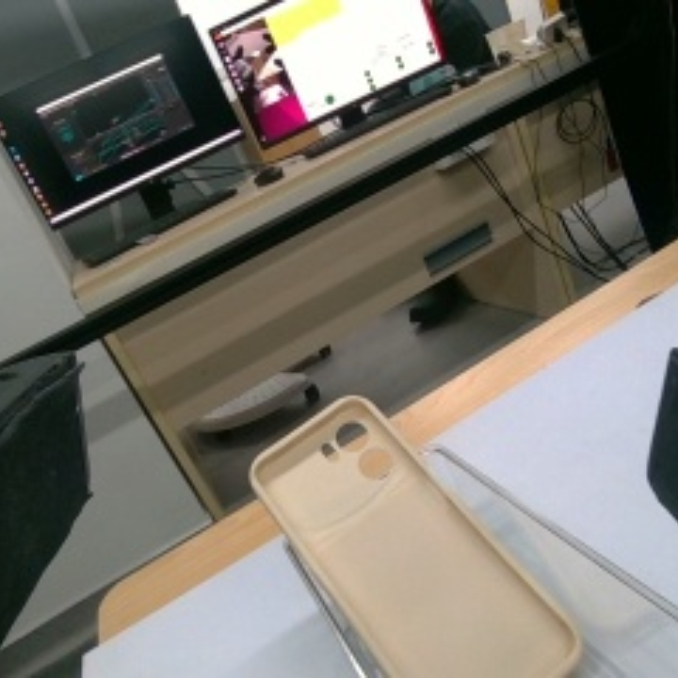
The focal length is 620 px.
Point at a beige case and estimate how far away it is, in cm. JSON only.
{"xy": [450, 614], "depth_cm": 28.5}
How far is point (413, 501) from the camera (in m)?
0.320
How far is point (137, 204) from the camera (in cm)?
202.5
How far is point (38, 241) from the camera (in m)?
1.288
